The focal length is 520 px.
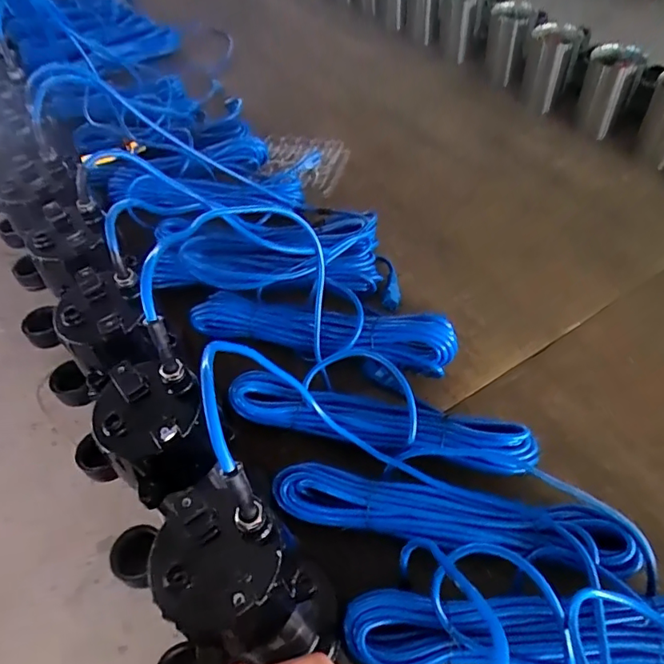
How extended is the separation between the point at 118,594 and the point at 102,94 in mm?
1155

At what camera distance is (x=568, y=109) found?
1115 millimetres

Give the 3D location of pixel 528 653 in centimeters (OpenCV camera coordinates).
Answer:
(16.5, 27.0, 43.8)

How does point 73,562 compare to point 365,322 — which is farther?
point 73,562

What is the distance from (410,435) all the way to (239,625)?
0.281 metres

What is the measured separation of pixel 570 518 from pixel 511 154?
2.098 ft

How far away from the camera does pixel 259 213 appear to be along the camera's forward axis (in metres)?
0.806

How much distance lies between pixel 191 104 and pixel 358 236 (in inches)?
21.69

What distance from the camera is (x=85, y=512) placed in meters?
1.459

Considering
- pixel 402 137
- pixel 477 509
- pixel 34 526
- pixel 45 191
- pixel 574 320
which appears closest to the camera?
pixel 477 509

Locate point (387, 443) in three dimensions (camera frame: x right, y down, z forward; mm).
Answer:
(61, 122, 570)

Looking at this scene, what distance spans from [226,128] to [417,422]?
722mm

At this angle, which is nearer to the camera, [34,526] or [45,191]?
[45,191]

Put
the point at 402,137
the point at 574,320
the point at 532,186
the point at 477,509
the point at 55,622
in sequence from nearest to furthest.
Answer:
the point at 477,509 → the point at 574,320 → the point at 532,186 → the point at 402,137 → the point at 55,622

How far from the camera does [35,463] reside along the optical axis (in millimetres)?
1564

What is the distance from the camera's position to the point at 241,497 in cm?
30.1

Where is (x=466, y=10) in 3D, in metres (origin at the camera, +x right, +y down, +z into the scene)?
(0.313, -0.748, 1.211)

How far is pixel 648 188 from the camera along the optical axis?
0.899m

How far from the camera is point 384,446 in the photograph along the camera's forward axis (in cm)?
57.1

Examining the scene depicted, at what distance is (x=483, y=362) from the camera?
68.5 cm

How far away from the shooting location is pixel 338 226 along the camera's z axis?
0.803m

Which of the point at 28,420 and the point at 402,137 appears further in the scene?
the point at 28,420
